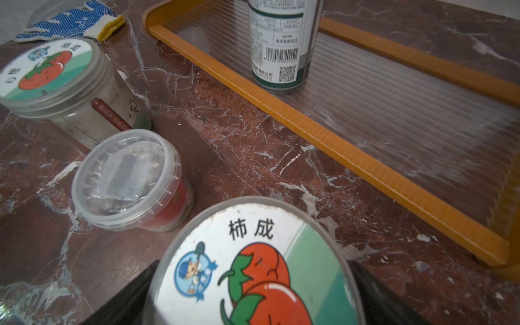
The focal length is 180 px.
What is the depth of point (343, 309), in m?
0.067
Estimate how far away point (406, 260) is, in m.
0.146
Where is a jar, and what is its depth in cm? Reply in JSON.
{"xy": [309, 253], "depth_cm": 7.6}
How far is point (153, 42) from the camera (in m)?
0.323
